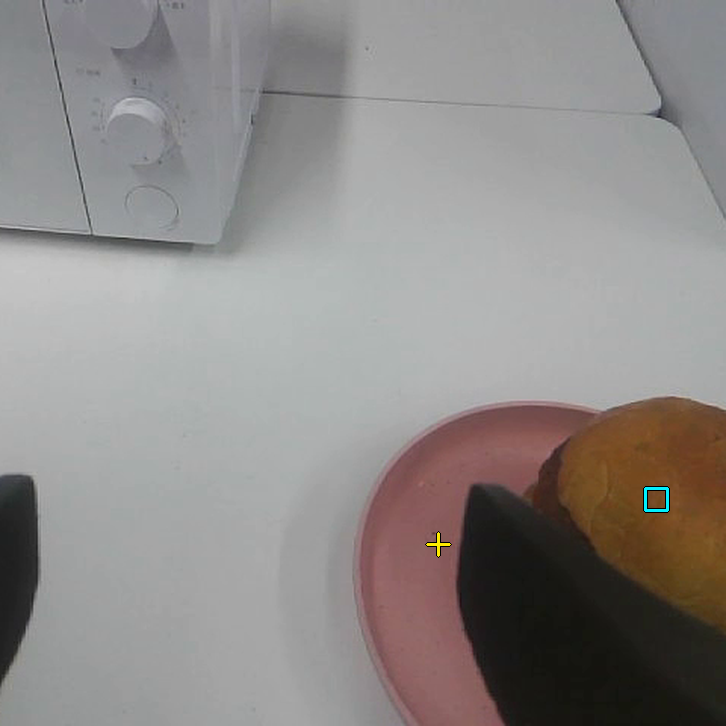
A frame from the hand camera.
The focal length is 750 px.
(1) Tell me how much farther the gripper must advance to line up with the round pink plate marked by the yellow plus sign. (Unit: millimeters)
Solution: 210 mm
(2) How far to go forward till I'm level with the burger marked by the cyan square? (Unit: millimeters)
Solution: 124 mm
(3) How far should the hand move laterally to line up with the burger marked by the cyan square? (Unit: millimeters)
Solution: right by 133 mm
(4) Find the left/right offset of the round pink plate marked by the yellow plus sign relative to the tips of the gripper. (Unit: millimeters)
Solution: right by 87 mm
